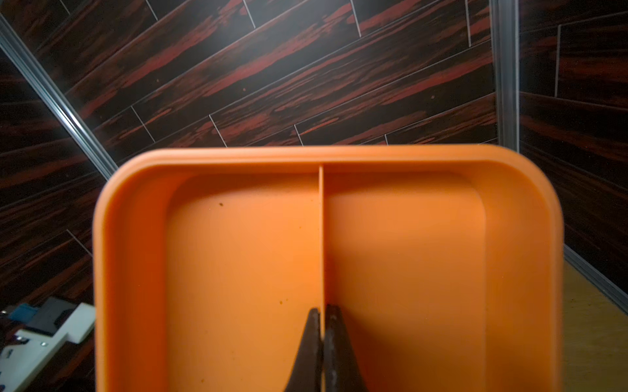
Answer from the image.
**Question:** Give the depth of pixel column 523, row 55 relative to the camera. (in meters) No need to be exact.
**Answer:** 0.46m

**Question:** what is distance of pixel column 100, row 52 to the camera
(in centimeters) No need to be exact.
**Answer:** 58cm

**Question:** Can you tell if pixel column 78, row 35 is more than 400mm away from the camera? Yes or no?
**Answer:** yes

